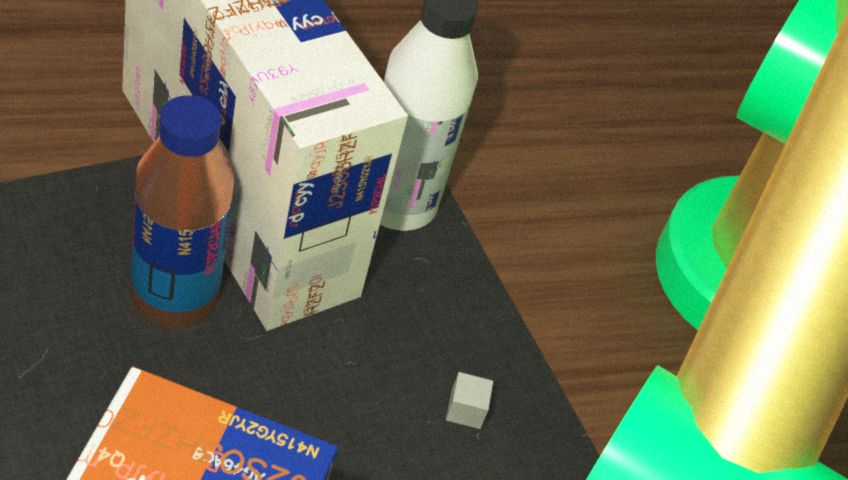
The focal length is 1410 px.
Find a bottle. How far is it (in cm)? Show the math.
Location: (181, 216)
Opposite edges: (134, 208), (229, 213)
Span in the image = sqrt((229 - 134)^2 + (213 - 208)^2) = 95 px
Physical span: about 4.9 cm
Depth = focal length * physical span / span in the image = 1410 * 4.9 / 95 = 72.7 cm
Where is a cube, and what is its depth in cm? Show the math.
Location: (469, 400)
Opposite edges: (463, 424), (475, 376)
Span in the image = sqrt((475 - 463)^2 + (424 - 376)^2) = 49 px
Physical span: about 2.8 cm
Depth = focal length * physical span / span in the image = 1410 * 2.8 / 49 = 80.6 cm
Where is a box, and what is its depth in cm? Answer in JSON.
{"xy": [278, 137], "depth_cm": 70.8}
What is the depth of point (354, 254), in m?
0.79
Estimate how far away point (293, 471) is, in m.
0.57
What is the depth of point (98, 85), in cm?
90.4
